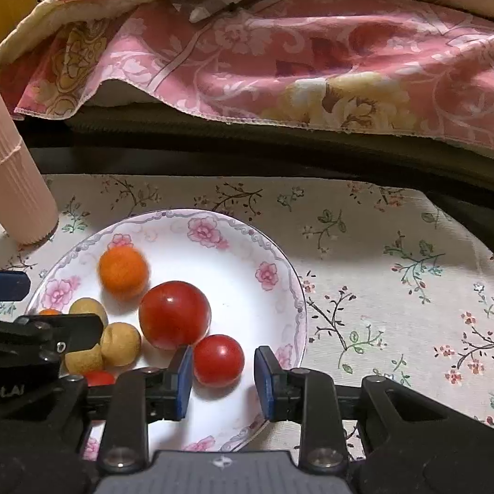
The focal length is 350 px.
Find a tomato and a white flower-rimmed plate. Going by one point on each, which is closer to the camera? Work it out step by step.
Tomato: at (173, 312), depth: about 18.6 cm
White flower-rimmed plate: at (251, 284), depth: about 22.4 cm
Comparison: 18.6 < 22.4
Answer: tomato
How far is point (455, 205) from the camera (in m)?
0.202
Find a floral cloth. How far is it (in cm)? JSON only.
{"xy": [409, 299], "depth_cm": 21.1}
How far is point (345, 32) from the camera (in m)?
0.168
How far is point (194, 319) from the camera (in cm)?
18.9
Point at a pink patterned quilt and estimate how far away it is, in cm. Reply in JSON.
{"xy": [352, 61], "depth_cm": 17.8}
